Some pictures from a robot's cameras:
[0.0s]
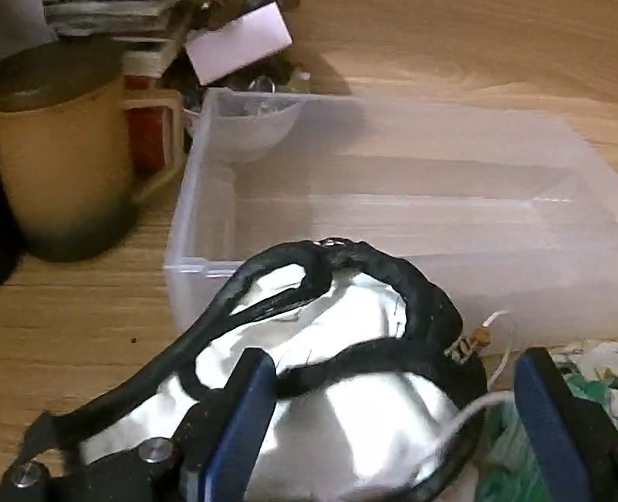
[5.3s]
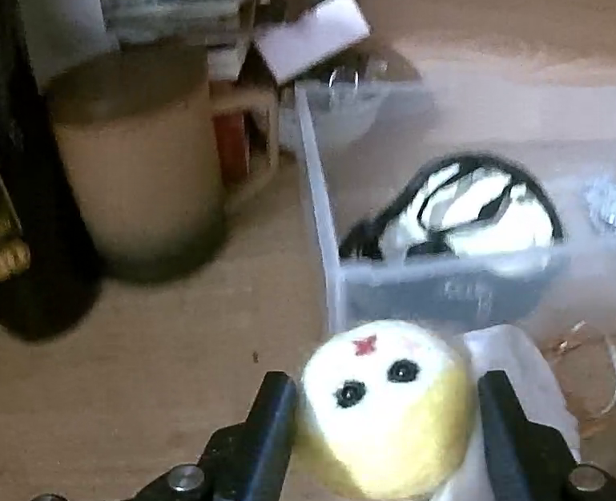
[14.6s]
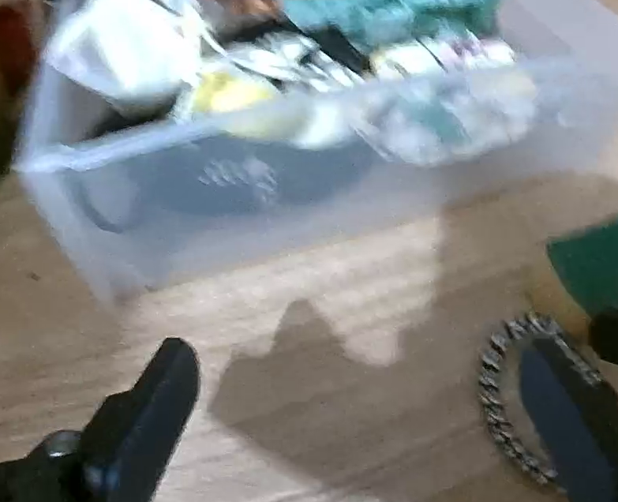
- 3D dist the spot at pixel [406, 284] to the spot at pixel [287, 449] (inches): 3
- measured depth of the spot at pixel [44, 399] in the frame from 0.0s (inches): 8
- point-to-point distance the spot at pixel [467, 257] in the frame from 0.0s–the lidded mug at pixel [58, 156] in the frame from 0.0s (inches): 8
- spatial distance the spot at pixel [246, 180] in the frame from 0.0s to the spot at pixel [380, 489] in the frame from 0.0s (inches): 10
